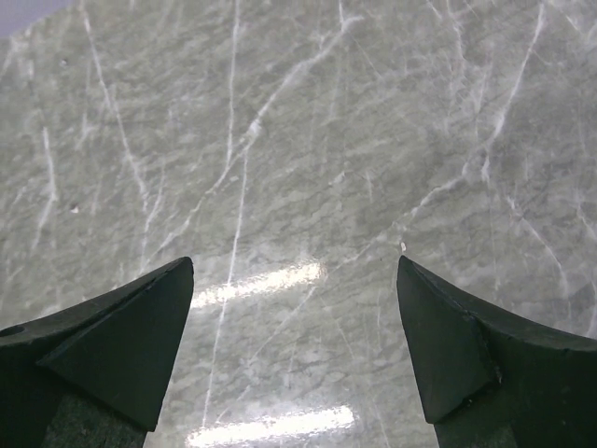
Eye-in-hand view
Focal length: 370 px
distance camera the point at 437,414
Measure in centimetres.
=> Approximately 10.3 cm
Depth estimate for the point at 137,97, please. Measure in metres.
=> Approximately 0.420 m
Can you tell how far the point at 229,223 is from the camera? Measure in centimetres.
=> Approximately 35.8 cm
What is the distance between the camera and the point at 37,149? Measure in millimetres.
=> Approximately 452 mm
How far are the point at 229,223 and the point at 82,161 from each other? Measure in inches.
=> Approximately 8.4 in
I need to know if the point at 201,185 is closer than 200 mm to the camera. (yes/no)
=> No
